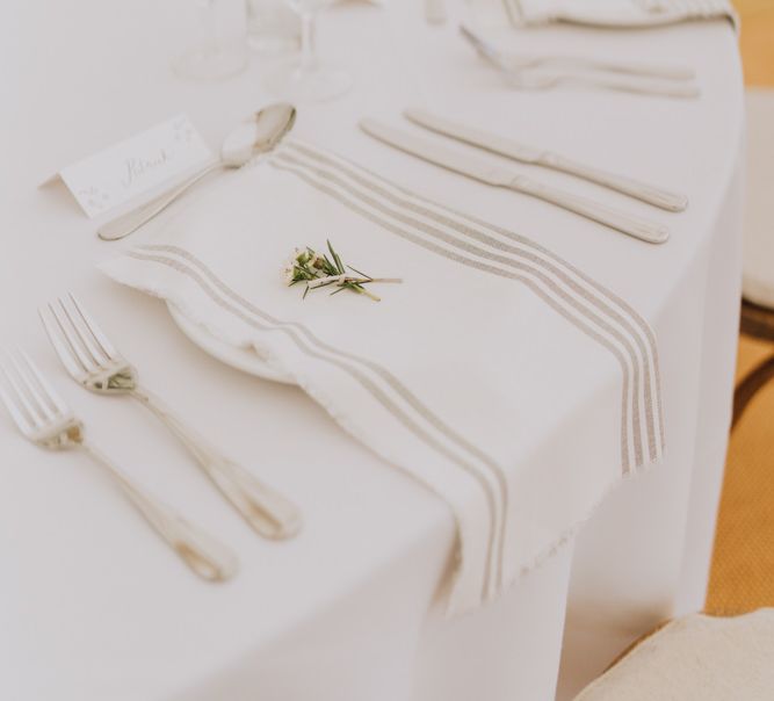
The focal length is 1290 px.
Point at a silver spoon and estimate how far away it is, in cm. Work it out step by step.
Pixel: (230, 158)
Endpoints: (105, 239), (295, 109)
Span in the image = √((295 − 105)² + (239 − 109)²) = 230 px
True span ≈ 16.0 cm
Depth = focal length × true span ÷ span in the image = 1290 × 16.0 ÷ 230 = 89.7 cm
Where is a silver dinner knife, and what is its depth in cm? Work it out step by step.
Pixel: (513, 182)
Endpoints: (360, 124), (666, 238)
Span in the image = √((666 − 360)² + (238 − 124)²) = 327 px
True span ≈ 21.5 cm
Depth = focal length × true span ÷ span in the image = 1290 × 21.5 ÷ 327 = 84.8 cm
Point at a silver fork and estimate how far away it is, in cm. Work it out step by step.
Pixel: (123, 380)
Endpoints: (42, 310), (293, 535)
Span in the image = √((293 − 42)² + (535 − 310)²) = 337 px
True span ≈ 18.8 cm
Depth = focal length × true span ÷ span in the image = 1290 × 18.8 ÷ 337 = 72.0 cm
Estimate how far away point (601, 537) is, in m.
0.838
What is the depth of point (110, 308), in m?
0.778
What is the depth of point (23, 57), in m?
1.041
